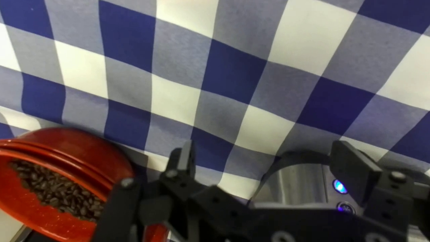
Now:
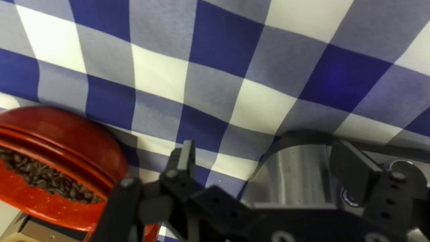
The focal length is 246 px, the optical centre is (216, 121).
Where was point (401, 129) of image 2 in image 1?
[387, 151]
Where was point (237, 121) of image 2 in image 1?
[242, 143]
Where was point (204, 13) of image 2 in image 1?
[217, 50]
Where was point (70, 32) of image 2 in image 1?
[98, 63]
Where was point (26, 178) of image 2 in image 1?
[39, 196]
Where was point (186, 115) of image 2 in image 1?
[195, 137]
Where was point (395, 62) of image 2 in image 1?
[377, 93]
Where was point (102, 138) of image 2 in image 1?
[117, 157]
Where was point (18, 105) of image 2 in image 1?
[39, 126]
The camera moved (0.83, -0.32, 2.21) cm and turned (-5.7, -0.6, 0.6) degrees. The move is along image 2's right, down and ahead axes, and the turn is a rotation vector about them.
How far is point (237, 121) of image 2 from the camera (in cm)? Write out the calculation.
Same point in image 1: (242, 143)
Lens distortion: small
With the camera's turn undone = (242, 143) rotated by (5.7, 0.6, -0.6) degrees = (245, 118)
Parallax in x = 245 - 237 = 8 px, too small to triangulate
Depth by eye ≈ 19.9 cm
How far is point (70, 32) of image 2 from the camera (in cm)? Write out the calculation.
Same point in image 1: (98, 63)
Lens distortion: small
With the camera's turn undone = (98, 63) rotated by (5.7, 0.6, -0.6) degrees = (97, 38)
Parallax in x = 97 - 70 = 27 px
Pixels from centre = 97 - 216 = -119 px
Depth = (focal length · move right - pixels from centre · move ahead) / parallax = (246 · 0.83 - (-119) · 2.21) / 27 = (204.18 - (-262.99)) / 27 = 467.17 / 27 = 17.3 cm
